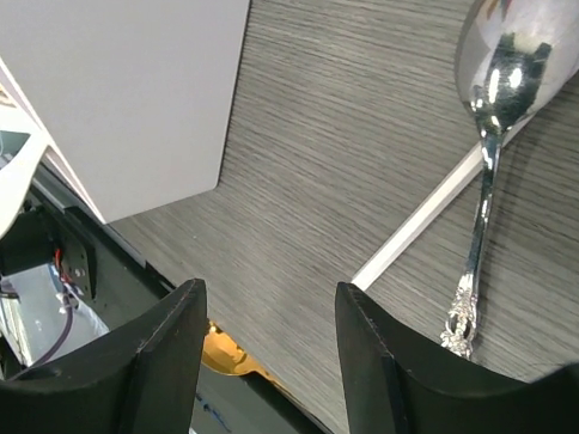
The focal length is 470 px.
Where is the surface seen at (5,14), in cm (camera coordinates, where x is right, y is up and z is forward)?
(-9.1, 6.5, 14.8)

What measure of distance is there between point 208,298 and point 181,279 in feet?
0.11

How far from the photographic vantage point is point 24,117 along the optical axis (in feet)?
0.82

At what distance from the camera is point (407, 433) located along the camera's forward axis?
0.219 ft

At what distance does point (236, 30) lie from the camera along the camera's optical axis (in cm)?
22.0

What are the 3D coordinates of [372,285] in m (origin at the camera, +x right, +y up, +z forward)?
(0.037, -0.031, 0.211)

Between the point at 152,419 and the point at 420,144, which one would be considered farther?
the point at 420,144

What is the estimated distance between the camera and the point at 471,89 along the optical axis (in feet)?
0.47

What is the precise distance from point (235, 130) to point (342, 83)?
78 mm

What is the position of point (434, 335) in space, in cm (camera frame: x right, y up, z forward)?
(6.0, -4.9, 19.3)

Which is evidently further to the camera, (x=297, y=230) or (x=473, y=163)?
(x=297, y=230)

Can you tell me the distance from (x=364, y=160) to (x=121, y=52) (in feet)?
0.35

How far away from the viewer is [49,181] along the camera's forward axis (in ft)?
1.66

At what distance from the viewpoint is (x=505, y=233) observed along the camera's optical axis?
162 mm

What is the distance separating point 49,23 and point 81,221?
34.0cm

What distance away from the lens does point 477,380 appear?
0.226ft

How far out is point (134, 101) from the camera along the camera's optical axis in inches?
7.90

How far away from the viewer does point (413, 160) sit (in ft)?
0.59

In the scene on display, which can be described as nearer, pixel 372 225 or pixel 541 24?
pixel 541 24

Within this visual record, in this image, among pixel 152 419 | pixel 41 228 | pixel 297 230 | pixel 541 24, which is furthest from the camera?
pixel 41 228

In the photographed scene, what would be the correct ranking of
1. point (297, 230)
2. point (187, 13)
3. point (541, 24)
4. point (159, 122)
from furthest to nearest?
point (297, 230), point (159, 122), point (187, 13), point (541, 24)

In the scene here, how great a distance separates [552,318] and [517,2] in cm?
10.0

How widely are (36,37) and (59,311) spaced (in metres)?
0.50
